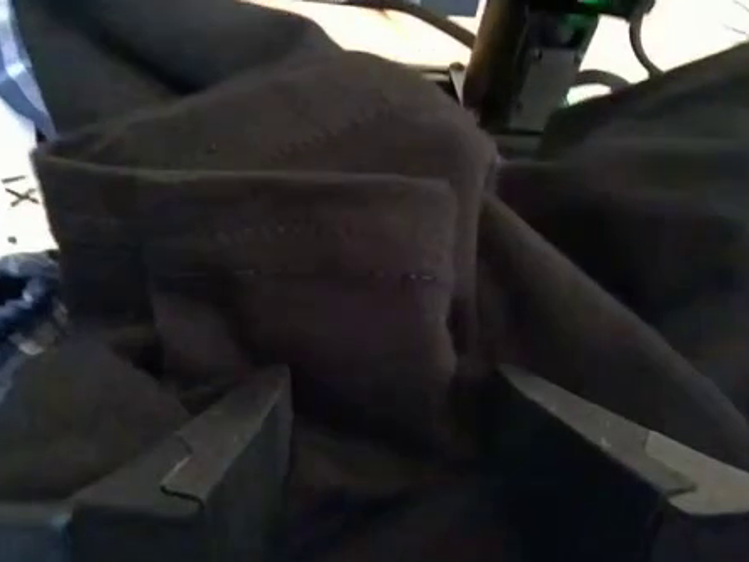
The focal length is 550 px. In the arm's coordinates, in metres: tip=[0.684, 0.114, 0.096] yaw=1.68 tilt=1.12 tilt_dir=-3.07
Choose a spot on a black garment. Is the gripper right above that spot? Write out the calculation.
Black garment: pixel (307, 253)
Going straight down, the gripper lands at: (392, 396)
Offset right in the image ~ -0.018 m
Offset up in the image ~ 0.016 m
Image right, in the arm's axes = (cos(yaw), sin(yaw)) = (cos(1.68), sin(1.68)) = (-0.109, 0.994)
Image up, in the arm's axes = (-sin(yaw), cos(yaw)) = (-0.994, -0.109)
Move = offset right * image right + offset up * image up = -0.018 * (-0.109, 0.994) + 0.016 * (-0.994, -0.109) = (-0.014, -0.020) m
Target = tip + move = (0.684, 0.114) + (-0.014, -0.020) = (0.670, 0.094) m
Length of the move = sqrt((-0.014)**2 + (-0.020)**2) = 0.024 m
Lined up (within 0.02 m)? 0.024 >= 0.02, so no
